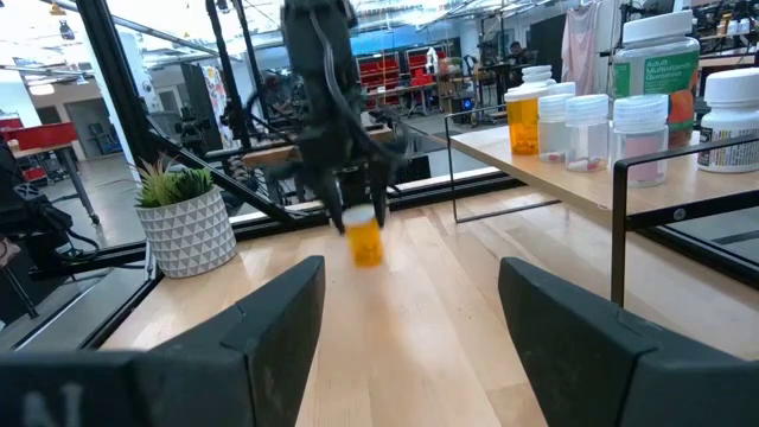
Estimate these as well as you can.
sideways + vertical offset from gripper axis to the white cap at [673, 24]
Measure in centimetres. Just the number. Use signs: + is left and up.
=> (-24.2, 9.4)
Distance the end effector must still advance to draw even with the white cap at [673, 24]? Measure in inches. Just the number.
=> 10.6
